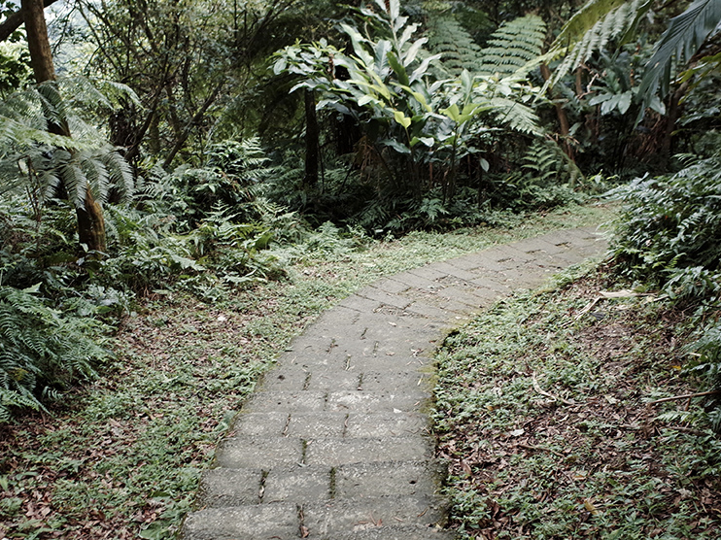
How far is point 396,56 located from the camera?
623 centimetres

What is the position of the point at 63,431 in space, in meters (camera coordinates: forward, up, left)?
(2.52, -0.69, 1.26)

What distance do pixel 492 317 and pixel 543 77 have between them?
490cm

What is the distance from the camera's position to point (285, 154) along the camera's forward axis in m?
7.64

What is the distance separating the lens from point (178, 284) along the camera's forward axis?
13.8 ft

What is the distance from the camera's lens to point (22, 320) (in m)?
2.74

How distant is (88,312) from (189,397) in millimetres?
892

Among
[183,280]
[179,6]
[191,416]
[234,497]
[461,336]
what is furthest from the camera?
[179,6]

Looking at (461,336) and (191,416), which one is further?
(461,336)

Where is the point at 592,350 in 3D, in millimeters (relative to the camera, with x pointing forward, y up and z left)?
(2846, -377, -1081)

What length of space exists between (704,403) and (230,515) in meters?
1.71

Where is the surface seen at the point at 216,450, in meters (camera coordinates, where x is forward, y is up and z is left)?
(2.40, -0.72, 0.58)

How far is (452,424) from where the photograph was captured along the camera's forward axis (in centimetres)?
251

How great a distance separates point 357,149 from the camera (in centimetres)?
656

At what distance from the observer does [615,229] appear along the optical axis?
377cm

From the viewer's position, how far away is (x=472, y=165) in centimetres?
660

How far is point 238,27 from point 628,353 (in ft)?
16.8

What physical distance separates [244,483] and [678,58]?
6.31 feet

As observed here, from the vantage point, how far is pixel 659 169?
6.99 meters

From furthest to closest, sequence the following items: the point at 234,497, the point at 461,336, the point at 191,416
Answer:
the point at 461,336 > the point at 191,416 > the point at 234,497

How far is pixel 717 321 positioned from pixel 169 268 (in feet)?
10.9

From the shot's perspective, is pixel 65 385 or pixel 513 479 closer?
pixel 513 479
